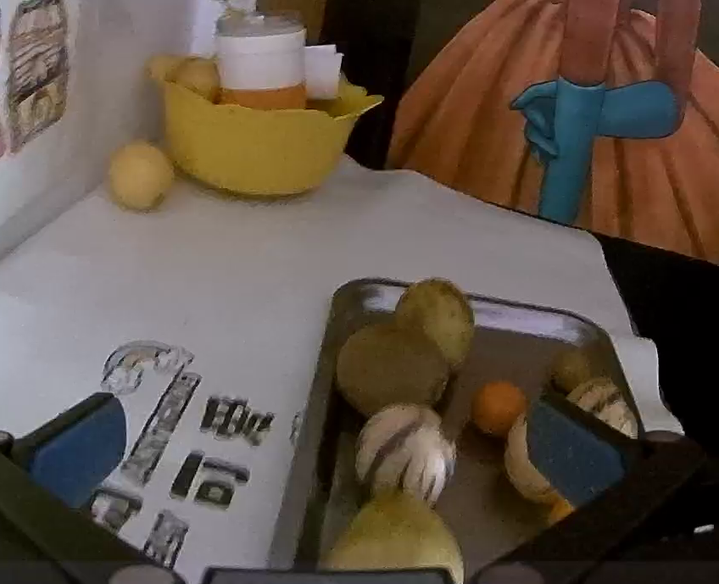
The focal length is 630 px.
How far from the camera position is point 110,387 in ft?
1.06

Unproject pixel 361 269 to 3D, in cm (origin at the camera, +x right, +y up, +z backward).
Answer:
(0.2, 1.7, -50.0)

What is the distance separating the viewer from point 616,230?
924 millimetres

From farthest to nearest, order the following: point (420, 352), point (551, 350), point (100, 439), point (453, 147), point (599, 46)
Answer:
1. point (453, 147)
2. point (599, 46)
3. point (551, 350)
4. point (420, 352)
5. point (100, 439)

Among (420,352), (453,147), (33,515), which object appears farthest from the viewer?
(453,147)

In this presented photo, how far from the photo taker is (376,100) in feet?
1.87

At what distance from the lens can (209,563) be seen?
0.25 metres

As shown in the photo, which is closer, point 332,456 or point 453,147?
point 332,456

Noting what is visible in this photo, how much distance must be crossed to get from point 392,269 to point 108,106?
0.28 m

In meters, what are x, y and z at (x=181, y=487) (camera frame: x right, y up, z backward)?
(-0.083, -0.094, -0.279)

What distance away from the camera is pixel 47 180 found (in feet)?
1.39

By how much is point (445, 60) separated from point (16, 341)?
0.70 metres

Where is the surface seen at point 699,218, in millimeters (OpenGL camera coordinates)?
(544, 108, -895)

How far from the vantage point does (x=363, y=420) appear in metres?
0.34

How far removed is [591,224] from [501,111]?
0.745 ft

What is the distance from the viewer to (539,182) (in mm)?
906

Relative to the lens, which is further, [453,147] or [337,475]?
[453,147]

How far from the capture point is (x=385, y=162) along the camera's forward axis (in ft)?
3.06

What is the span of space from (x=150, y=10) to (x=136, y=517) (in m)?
0.46

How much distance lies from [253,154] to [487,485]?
334 millimetres

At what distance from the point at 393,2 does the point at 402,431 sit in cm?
69.8

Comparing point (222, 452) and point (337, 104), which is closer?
point (222, 452)

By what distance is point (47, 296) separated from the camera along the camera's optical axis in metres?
0.38
